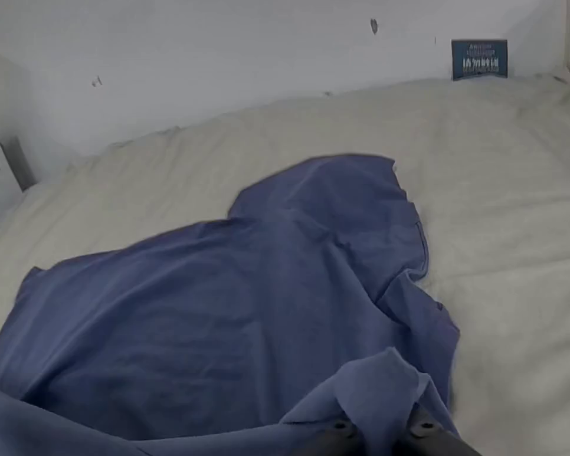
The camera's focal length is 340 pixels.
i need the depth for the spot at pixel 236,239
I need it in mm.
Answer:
368 mm
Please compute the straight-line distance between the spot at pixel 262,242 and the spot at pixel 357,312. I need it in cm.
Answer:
13.9 cm
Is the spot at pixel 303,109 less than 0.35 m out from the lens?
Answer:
nope
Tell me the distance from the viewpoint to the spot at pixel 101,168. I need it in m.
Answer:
0.913 m
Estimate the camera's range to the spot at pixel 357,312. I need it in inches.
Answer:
9.2 in
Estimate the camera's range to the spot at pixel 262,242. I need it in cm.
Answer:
34.0 cm
